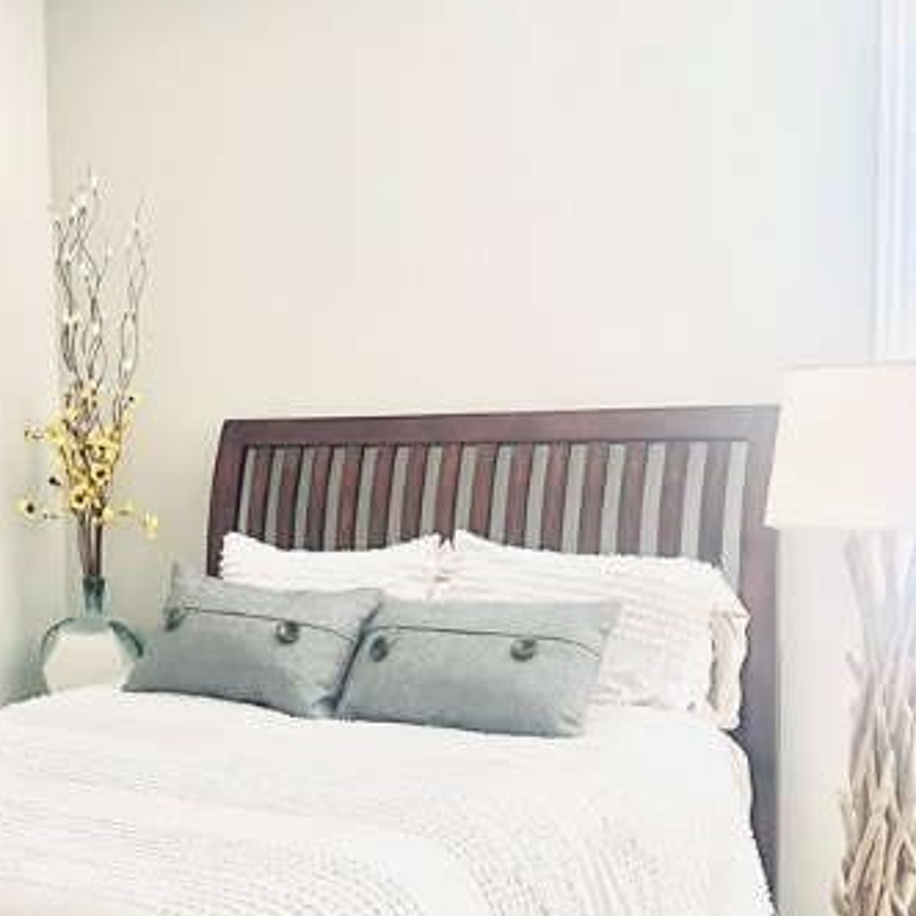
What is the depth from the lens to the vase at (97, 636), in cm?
439.8
